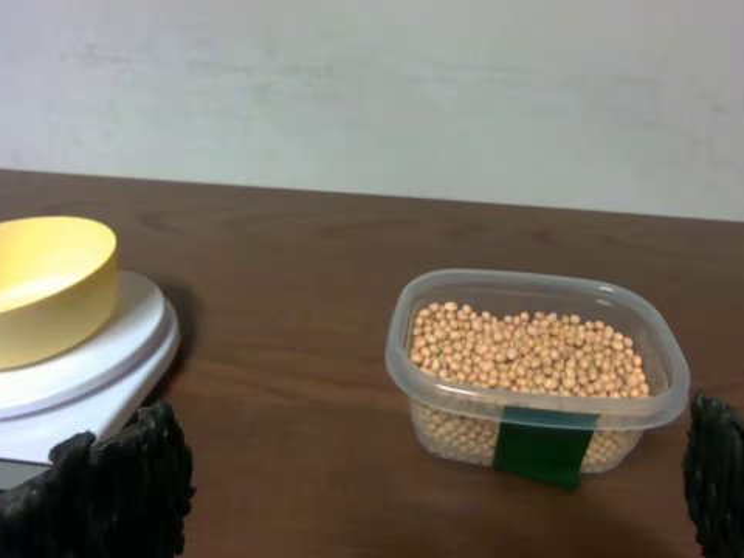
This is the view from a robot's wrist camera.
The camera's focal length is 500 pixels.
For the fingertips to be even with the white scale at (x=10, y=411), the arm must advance 14 centimetres.
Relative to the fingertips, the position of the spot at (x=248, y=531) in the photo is lower.
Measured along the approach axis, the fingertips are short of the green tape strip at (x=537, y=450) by 13 centimetres.
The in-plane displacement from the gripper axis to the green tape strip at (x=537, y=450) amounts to 6 centimetres to the right and 12 centimetres down.
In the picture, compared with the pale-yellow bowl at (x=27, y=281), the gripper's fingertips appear lower.
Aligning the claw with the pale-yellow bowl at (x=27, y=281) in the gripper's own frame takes 28 centimetres to the left and 7 centimetres down.
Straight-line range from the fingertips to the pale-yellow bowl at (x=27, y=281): 37 centimetres.
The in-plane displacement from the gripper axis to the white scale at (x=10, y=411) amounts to 23 centimetres to the left and 11 centimetres down.
